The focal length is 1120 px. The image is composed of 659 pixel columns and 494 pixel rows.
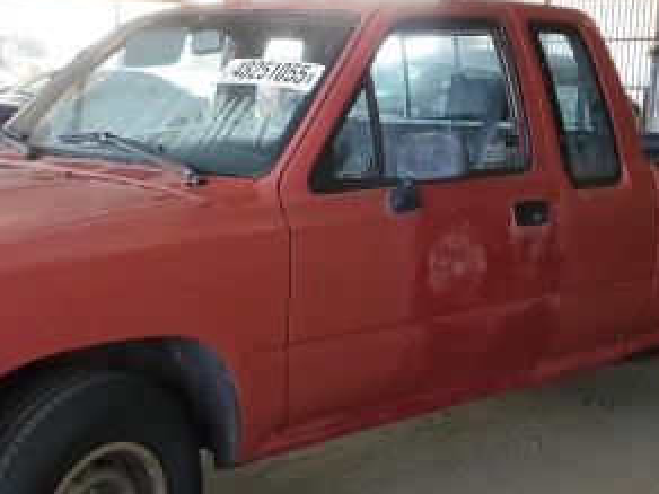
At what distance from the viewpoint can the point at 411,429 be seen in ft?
16.5

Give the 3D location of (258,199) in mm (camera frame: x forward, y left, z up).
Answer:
(3129, 199, 130)

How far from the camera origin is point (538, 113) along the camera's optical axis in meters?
4.05

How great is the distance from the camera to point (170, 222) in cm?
293

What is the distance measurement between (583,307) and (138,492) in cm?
194

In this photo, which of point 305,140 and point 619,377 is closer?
point 305,140

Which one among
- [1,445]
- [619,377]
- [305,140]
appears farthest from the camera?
[619,377]

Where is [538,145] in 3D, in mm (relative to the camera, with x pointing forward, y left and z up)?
(4022, -716, 346)

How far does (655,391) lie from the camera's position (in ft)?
19.1

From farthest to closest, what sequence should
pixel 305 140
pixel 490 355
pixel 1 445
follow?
pixel 490 355
pixel 305 140
pixel 1 445

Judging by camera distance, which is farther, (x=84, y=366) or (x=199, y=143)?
(x=199, y=143)

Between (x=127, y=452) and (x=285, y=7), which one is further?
(x=285, y=7)

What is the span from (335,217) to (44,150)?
3.46ft

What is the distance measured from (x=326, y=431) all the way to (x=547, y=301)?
3.46 ft

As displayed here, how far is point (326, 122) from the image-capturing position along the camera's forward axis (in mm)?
3307

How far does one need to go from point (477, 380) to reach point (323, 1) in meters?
1.37

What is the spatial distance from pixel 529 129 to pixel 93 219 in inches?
69.7

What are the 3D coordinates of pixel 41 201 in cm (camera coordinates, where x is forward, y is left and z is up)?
(301, 78, 12)

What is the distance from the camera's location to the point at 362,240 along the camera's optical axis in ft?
10.9

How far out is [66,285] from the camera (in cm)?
267

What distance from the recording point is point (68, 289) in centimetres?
267

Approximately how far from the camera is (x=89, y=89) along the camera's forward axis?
3945mm

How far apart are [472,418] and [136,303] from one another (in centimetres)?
278
